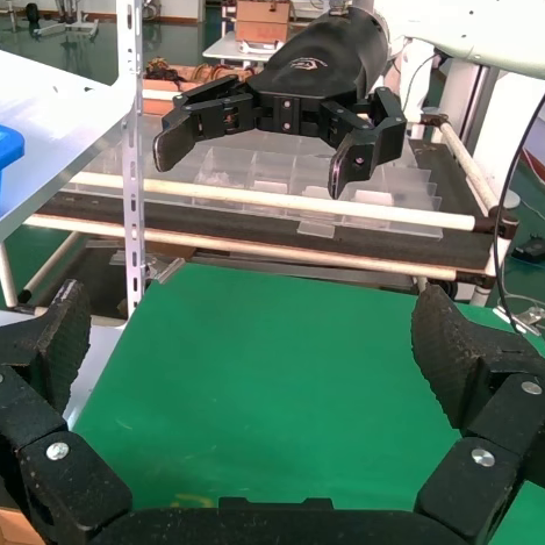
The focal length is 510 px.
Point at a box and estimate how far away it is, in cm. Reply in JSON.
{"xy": [260, 15], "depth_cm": 415.8}
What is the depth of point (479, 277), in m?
1.019
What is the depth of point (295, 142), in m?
1.421
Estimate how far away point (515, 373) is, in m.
0.113
